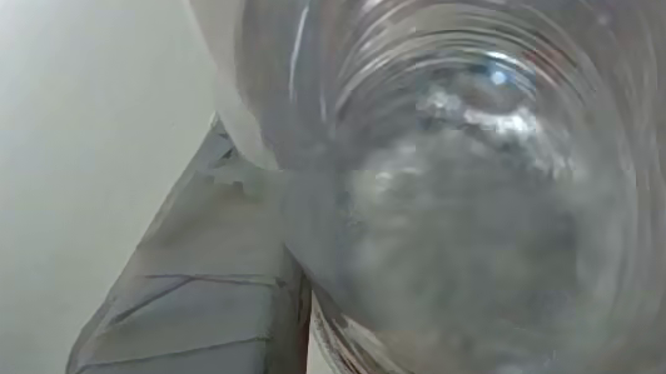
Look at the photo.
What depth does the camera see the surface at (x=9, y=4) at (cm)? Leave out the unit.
92.7

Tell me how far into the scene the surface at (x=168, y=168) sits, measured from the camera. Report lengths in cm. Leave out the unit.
70.3

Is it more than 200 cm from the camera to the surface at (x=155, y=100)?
No

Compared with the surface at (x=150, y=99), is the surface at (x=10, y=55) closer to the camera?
No

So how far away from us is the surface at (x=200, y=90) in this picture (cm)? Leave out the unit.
73.0

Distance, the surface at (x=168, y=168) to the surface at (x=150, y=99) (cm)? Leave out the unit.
8.7

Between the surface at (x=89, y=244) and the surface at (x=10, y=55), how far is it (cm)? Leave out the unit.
29.1

